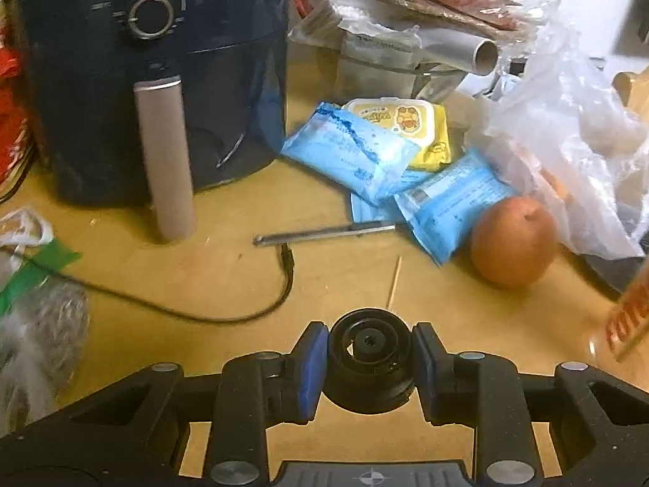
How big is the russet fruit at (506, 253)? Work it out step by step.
True size: about 7.6 cm
Endpoints: (487, 283), (541, 203)
Apparent size = sqrt((541 - 487)^2 + (283 - 203)^2) = 97 px
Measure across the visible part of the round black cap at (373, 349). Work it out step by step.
True size: about 3.2 cm
Endpoints: (366, 414), (378, 309)
Apparent size = sqrt((378 - 366)^2 + (414 - 309)^2) = 106 px
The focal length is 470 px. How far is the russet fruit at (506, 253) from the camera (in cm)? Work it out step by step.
Depth = focal length * true size / apparent size = 470 * 7.6 / 97 = 36.8 cm
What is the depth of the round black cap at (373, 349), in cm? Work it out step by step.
Depth = focal length * true size / apparent size = 470 * 3.2 / 106 = 14.2 cm
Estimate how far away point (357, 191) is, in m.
0.398
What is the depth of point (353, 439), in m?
0.255
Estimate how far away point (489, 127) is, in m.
0.403
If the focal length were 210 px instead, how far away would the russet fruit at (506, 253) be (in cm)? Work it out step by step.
Depth = focal length * true size / apparent size = 210 * 7.6 / 97 = 16.5 cm
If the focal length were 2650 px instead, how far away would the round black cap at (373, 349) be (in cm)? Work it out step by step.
Depth = focal length * true size / apparent size = 2650 * 3.2 / 106 = 80.0 cm
